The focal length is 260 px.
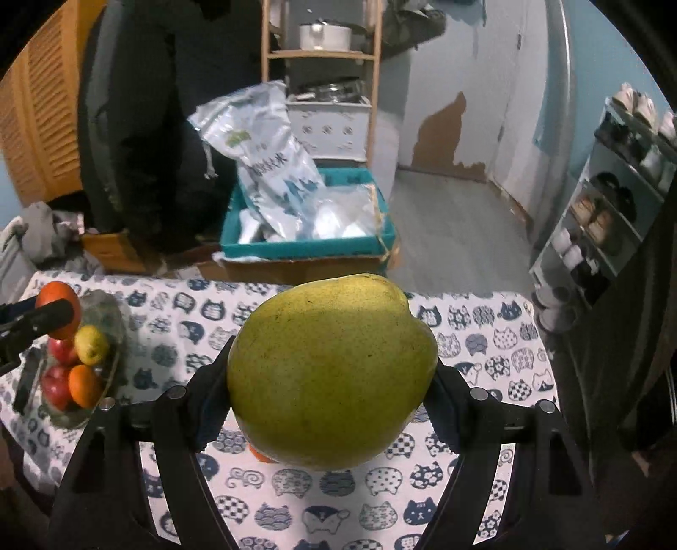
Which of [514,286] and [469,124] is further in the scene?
[469,124]

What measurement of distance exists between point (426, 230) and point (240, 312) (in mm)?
984

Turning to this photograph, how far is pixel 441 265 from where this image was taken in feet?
3.189

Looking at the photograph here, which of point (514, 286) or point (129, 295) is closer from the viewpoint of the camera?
point (129, 295)

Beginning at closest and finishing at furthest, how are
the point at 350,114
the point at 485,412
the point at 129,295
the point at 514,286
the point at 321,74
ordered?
the point at 485,412 < the point at 129,295 < the point at 350,114 < the point at 321,74 < the point at 514,286

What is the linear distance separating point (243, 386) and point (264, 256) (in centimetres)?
44.1

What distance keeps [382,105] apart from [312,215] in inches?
25.88

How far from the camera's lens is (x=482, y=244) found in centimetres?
107.1

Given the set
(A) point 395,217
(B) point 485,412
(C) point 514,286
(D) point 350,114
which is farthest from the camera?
(A) point 395,217

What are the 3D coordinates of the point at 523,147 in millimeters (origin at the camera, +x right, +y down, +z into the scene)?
(1193, -767, 1112)

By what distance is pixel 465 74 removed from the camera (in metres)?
1.001

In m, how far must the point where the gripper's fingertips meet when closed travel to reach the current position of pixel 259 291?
0.257

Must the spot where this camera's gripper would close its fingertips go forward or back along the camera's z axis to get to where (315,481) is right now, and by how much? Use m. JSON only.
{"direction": "forward", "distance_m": 0.091}

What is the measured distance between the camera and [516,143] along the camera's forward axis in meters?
1.158

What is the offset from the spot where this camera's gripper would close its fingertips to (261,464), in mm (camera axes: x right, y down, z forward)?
(-75, 178, 100)

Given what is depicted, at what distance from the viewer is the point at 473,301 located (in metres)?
0.358

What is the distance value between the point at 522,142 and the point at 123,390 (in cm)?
195.0

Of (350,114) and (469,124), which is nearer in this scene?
(350,114)

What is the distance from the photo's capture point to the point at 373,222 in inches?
19.55

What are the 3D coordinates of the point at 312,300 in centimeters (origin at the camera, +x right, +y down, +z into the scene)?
(-0.5, 0.8, 8.4)

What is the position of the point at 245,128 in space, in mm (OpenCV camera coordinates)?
(-164, -292, 449)

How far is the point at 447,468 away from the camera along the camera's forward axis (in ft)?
0.724

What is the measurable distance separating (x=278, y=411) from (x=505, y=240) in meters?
1.396

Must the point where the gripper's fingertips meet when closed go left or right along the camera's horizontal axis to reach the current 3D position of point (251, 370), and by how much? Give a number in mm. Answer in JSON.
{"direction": "left", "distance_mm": 25}

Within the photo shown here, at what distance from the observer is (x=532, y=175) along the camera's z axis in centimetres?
111.4

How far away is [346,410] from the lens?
6.9cm

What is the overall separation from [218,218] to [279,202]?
24.0cm
